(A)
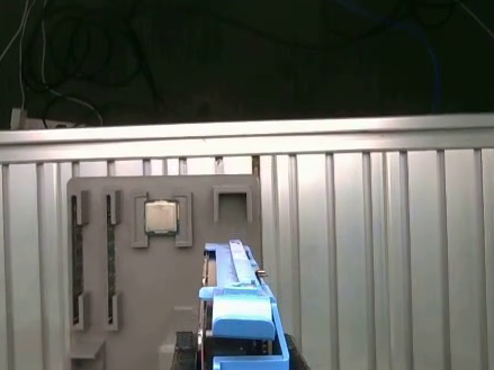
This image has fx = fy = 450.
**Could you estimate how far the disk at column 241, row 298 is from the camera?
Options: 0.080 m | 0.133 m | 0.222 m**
0.133 m

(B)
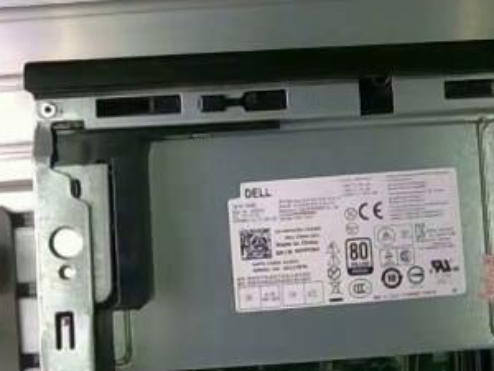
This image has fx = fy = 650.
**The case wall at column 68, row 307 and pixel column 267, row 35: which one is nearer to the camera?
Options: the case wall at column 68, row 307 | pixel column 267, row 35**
the case wall at column 68, row 307

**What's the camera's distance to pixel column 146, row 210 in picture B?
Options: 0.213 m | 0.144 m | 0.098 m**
0.213 m

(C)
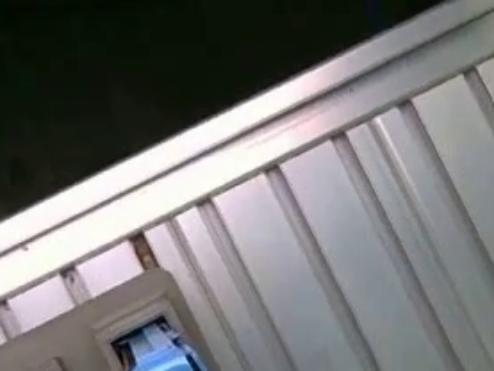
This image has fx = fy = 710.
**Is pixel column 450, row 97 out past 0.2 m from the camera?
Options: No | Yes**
Yes

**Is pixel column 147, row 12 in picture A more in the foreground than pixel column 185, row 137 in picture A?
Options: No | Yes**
No

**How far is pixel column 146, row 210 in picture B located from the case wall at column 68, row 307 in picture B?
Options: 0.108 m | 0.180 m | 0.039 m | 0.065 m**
0.039 m

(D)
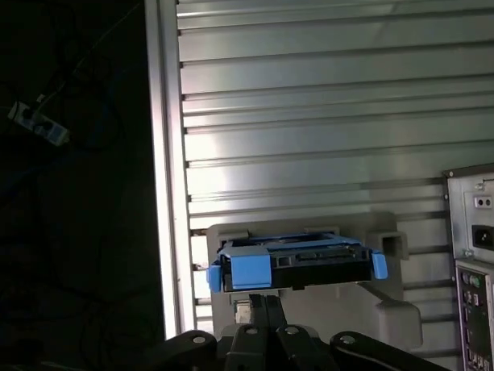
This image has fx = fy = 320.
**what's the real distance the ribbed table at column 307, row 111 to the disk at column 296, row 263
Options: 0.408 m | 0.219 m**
0.219 m

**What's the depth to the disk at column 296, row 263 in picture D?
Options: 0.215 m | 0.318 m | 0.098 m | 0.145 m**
0.215 m

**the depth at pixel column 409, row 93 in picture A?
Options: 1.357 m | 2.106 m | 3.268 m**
1.357 m

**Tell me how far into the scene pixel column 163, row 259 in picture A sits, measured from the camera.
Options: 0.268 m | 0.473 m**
0.473 m

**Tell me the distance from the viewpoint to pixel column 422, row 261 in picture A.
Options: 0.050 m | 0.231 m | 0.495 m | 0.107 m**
0.495 m

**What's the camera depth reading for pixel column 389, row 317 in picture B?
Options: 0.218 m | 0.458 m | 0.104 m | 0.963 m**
0.218 m

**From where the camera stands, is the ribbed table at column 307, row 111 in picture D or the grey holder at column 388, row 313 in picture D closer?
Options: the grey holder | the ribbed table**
the grey holder

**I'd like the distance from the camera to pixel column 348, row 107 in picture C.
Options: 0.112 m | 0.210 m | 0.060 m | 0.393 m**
0.393 m

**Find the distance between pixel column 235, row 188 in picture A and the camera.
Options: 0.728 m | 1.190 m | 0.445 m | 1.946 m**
0.445 m

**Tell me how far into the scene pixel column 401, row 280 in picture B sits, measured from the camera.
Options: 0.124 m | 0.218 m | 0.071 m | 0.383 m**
0.218 m

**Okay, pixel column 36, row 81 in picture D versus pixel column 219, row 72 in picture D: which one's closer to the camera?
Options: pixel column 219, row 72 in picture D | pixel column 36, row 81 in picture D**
pixel column 219, row 72 in picture D

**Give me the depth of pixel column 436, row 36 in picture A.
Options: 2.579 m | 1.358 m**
1.358 m

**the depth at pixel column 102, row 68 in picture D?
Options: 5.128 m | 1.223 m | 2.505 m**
1.223 m

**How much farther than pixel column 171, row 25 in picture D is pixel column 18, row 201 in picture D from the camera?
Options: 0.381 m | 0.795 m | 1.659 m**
0.795 m

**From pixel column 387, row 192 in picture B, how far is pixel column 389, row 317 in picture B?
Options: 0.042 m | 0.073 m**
0.042 m

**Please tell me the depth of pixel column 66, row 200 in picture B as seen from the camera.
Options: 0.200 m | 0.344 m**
0.200 m

